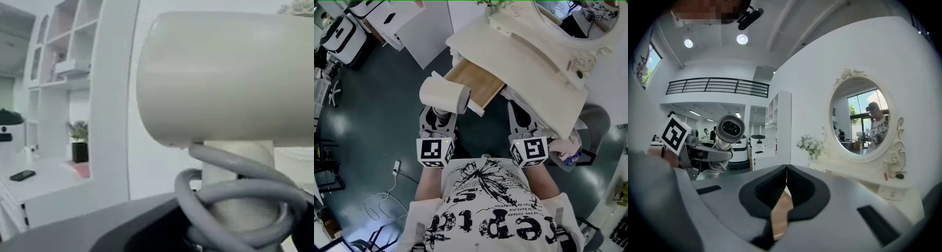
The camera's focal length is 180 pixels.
In this image, the depth of pixel (134, 94) is roughly 1134 millimeters.
As the crow flies, pixel (86, 110) to pixel (197, 143) is 1418 millimeters.
The range from the camera to pixel (86, 110) is 1414 millimeters.
